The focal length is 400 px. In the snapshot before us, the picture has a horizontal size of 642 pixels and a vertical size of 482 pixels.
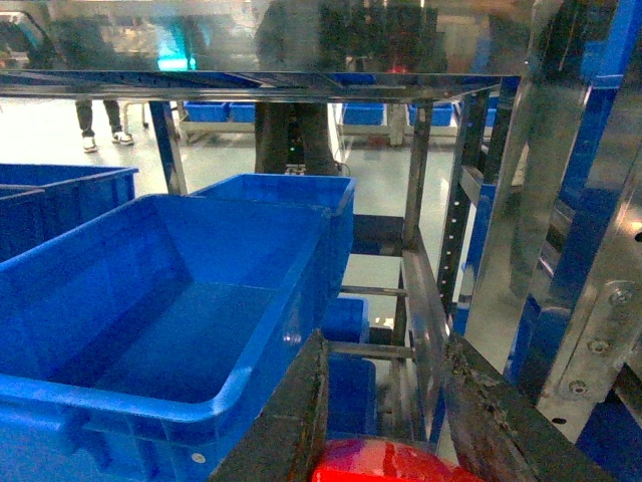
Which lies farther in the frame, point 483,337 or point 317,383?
point 483,337

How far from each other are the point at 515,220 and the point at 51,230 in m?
0.945

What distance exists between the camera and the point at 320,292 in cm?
59.7

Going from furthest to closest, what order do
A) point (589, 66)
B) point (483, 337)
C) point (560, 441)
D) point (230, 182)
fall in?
point (230, 182) → point (483, 337) → point (589, 66) → point (560, 441)

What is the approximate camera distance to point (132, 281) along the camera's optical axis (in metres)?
0.653

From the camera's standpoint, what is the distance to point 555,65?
19.9 cm

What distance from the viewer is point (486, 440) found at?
0.073 metres

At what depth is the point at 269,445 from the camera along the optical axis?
6.5cm

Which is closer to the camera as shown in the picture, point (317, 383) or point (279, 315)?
point (317, 383)

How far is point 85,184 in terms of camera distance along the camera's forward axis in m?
0.975

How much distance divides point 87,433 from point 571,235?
0.384 meters

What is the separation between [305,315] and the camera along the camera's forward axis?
19.67 inches

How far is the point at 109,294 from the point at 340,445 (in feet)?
2.026

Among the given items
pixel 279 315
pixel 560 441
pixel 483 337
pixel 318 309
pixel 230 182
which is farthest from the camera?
pixel 230 182

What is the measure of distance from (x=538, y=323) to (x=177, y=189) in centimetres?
99.4

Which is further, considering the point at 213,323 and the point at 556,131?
the point at 213,323

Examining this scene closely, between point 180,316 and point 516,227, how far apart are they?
53.6 centimetres

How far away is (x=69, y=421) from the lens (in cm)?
26.6

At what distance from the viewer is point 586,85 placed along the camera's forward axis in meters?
0.203

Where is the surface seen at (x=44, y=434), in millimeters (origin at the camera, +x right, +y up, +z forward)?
(-185, -121, 264)

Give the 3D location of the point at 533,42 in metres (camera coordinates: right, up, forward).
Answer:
(0.099, 0.100, 0.192)

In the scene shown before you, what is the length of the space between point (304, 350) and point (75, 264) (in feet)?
1.800

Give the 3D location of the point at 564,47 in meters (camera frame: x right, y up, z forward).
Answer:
(0.115, 0.098, 0.194)
